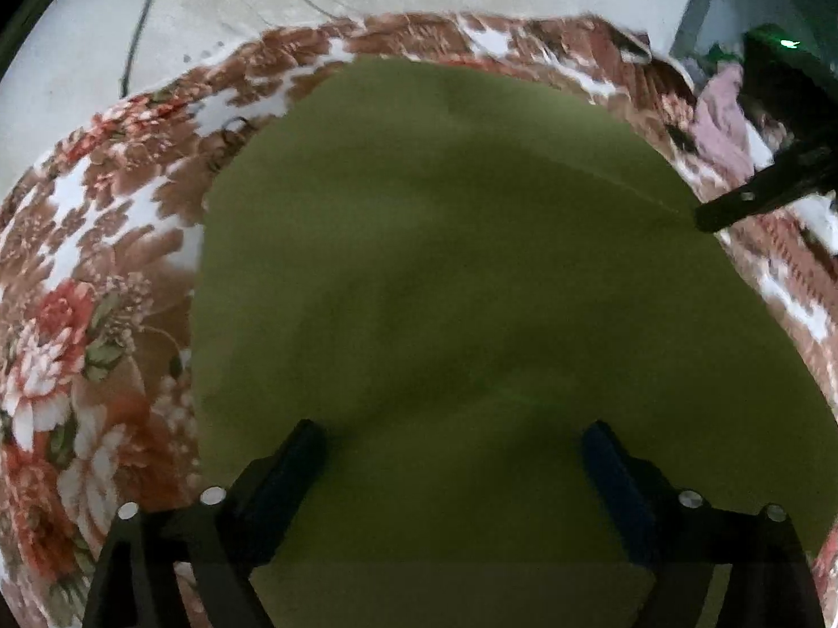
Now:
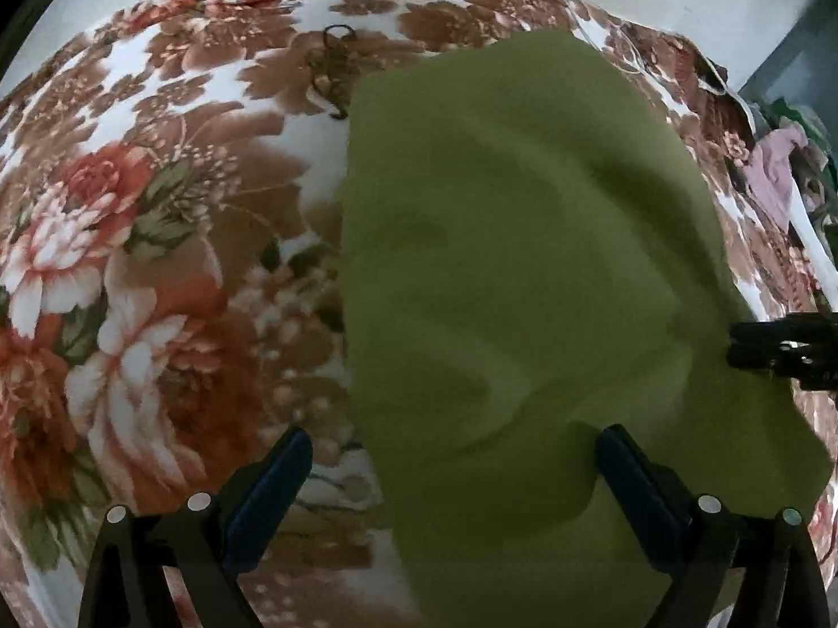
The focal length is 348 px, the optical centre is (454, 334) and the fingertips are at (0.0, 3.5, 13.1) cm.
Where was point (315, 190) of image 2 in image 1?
[198, 299]
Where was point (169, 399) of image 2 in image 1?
[122, 490]
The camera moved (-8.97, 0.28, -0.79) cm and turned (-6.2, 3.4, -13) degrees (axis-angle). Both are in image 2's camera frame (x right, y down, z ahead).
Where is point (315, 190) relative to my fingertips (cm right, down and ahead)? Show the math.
Same point in image 1: (198, 299)
Lens distortion: too large to triangulate
Estimated depth ≈ 19.1 cm
Right of the camera ≈ -8.6 cm
Down from the camera ≈ -8.9 cm
Offset = (right, down, depth) - fingertips = (-8.6, -8.9, 19.1) - (0.0, 3.5, 13.1) = (-8.6, -12.4, 6.0) cm
Between the fingers? no
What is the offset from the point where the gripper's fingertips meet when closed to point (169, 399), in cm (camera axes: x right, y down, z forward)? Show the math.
Same point in image 1: (122, 490)
Lens distortion: too large to triangulate
Estimated depth ≈ 12.7 cm
Right of the camera ≈ -14.1 cm
Down from the camera ≈ 3.2 cm
Offset = (right, down, depth) - fingertips = (-14.1, 3.2, 12.7) - (0.0, 3.5, 13.1) = (-14.1, -0.3, -0.4) cm
Between the fingers? no
